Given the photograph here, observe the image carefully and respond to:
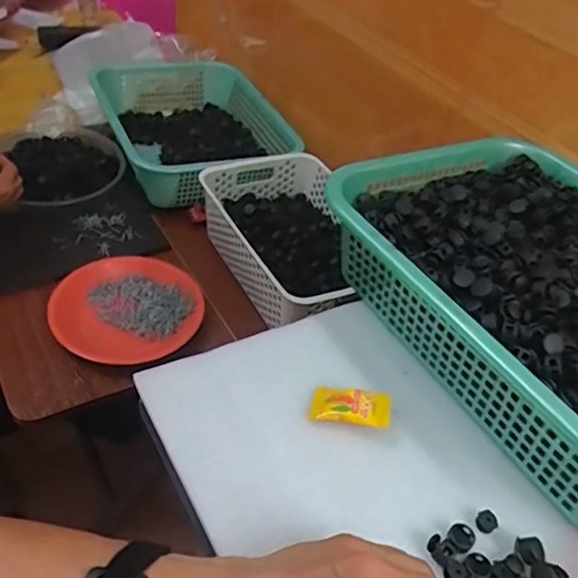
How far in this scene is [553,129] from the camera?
0.70 m

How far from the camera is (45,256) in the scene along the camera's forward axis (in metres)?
0.83

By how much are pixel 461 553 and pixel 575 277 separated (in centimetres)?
24.1

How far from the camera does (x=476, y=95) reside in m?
0.75

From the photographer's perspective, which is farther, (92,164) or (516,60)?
(92,164)

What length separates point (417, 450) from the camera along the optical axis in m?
0.44

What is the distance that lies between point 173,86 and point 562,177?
87.3 centimetres

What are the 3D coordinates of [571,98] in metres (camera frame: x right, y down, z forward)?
(0.319, -0.215, 0.665)

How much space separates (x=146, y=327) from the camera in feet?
2.58

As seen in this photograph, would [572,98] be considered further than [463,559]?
Yes

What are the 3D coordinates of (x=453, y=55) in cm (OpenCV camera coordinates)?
(21.6, -30.7, 77.4)

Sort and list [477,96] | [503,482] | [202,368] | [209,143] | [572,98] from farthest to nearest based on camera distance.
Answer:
[209,143] > [477,96] > [572,98] > [202,368] > [503,482]

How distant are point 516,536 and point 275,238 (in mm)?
530

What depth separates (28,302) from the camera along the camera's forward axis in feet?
2.56

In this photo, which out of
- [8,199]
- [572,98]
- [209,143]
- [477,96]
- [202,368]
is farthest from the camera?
[209,143]

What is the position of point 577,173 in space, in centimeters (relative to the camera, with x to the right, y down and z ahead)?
(31.2, -12.5, 63.7)

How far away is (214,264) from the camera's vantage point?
100.2cm

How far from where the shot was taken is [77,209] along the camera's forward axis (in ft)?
3.02

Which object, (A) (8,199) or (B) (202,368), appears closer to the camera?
(B) (202,368)

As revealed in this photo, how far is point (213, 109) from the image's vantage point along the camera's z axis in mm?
1317

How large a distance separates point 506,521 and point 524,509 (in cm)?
2.2

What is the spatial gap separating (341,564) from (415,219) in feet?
1.04

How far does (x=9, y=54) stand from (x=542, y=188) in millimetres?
1149
